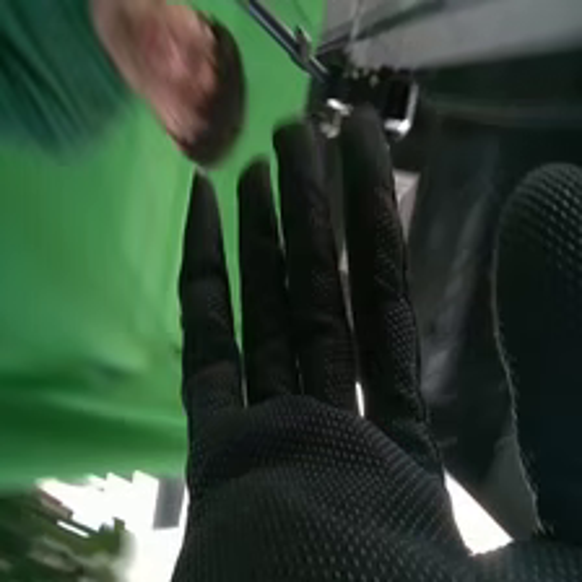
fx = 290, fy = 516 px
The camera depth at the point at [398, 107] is 48.2 cm.
